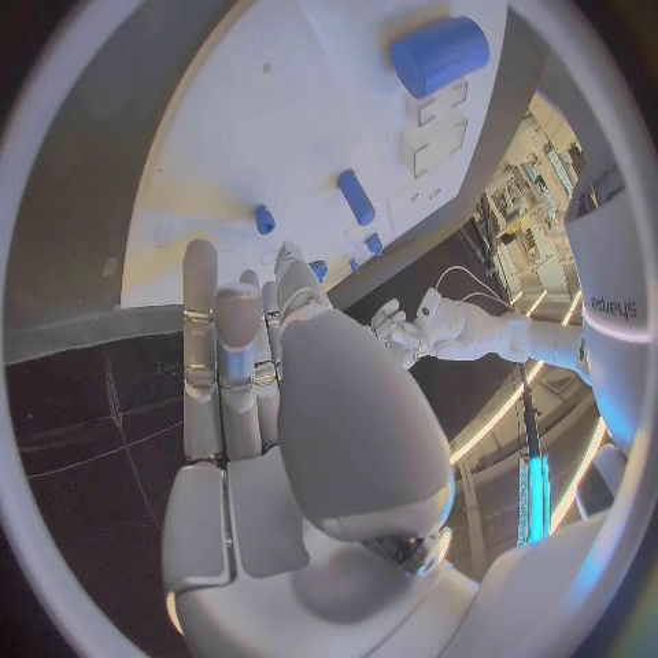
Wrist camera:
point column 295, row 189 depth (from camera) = 14.2 cm
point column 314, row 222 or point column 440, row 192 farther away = point column 440, row 192
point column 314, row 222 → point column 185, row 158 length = 14.3 cm
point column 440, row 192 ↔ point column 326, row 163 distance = 25.6 cm
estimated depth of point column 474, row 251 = 60.8 cm
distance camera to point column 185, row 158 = 7.3 cm
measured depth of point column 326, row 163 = 13.2 cm
